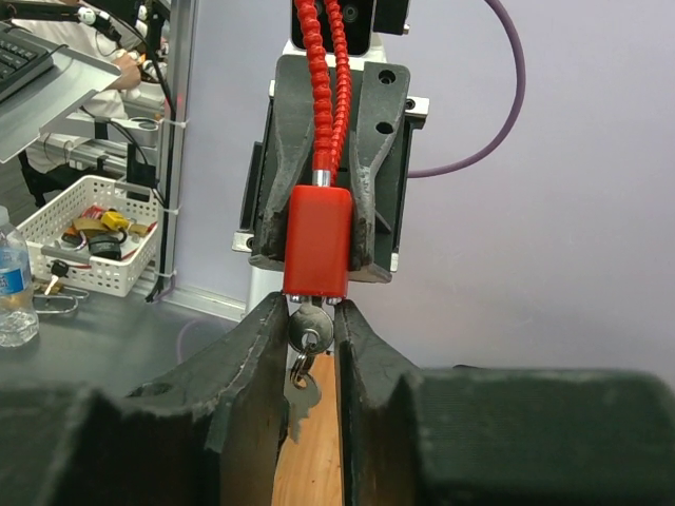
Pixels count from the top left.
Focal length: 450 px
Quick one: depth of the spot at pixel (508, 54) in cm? 61.9 cm.
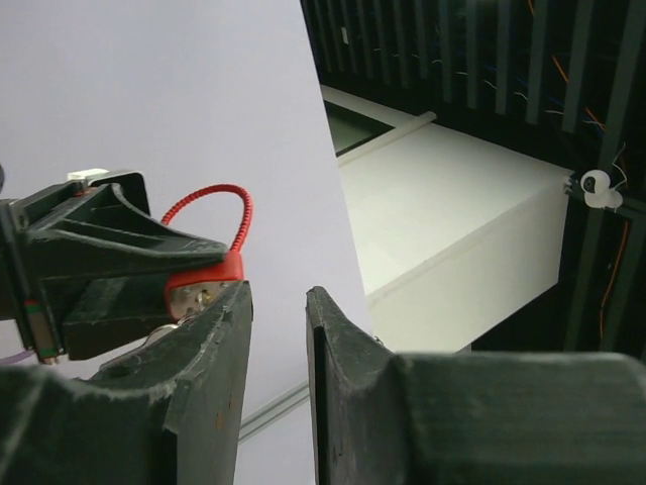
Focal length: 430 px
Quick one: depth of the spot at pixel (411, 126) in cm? 207.9 cm.
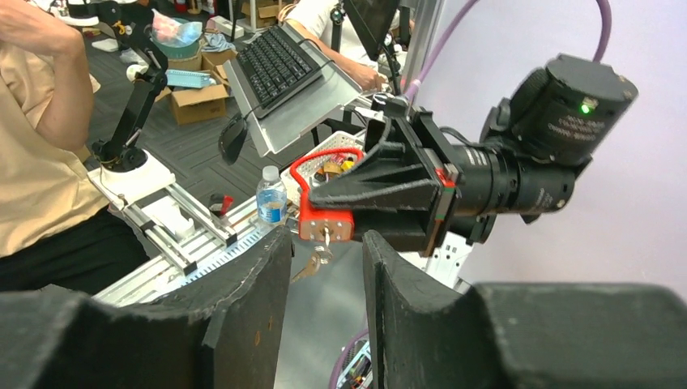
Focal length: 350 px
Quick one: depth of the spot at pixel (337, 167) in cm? 104.9 cm.
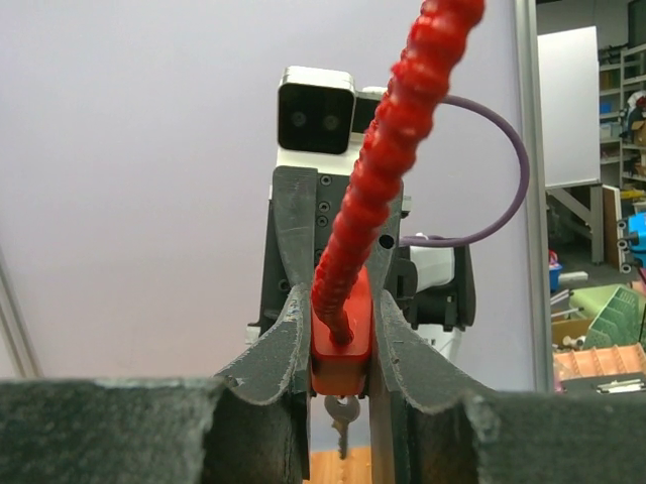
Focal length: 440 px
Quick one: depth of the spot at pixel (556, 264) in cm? 341.7 cm.
